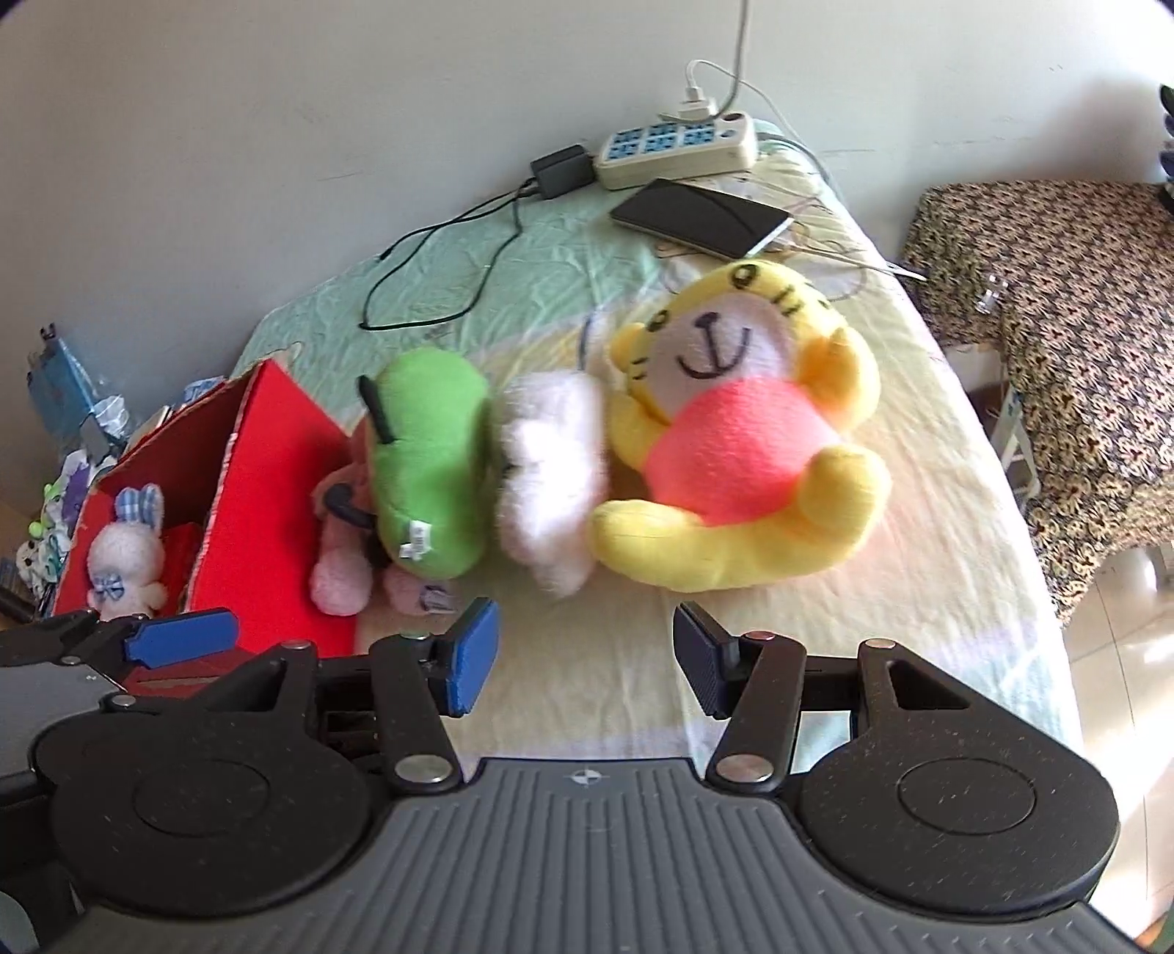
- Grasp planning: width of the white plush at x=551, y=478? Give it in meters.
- 0.052 m.
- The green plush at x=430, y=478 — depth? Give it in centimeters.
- 26.9 cm.
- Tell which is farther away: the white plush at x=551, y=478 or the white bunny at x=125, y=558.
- The white bunny.
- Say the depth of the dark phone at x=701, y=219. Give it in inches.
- 16.6 in.
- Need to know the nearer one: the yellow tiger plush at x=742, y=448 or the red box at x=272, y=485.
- The yellow tiger plush.
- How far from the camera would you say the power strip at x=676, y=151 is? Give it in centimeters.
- 46.5 cm.
